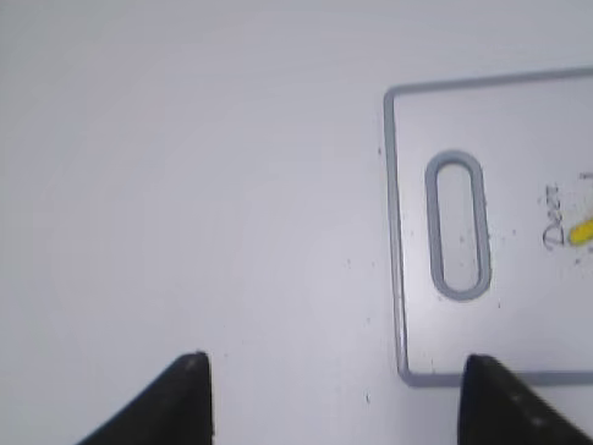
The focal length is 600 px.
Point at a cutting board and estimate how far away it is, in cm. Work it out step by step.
Position in the image: (499, 161)
Endpoints: (548, 72), (553, 381)
Size in the image = √((553 − 548)² + (381 − 72)²) = 309 px
Actual size ≈ 21.8 cm
Depth = focal length × actual size ÷ size in the image = 600 × 21.8 ÷ 309 = 42.3 cm
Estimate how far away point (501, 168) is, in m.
0.429
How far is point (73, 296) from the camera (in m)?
0.471
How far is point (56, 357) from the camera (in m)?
0.463
